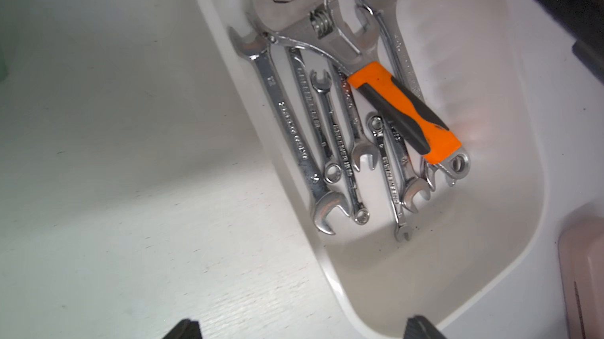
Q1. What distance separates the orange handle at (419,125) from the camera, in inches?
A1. 7

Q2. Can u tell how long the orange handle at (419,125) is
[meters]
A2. 0.09

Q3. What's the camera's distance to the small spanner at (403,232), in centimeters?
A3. 22

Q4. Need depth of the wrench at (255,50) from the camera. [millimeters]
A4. 175

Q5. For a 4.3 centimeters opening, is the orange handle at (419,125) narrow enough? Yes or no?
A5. yes

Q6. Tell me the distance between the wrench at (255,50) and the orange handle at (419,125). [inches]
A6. 5

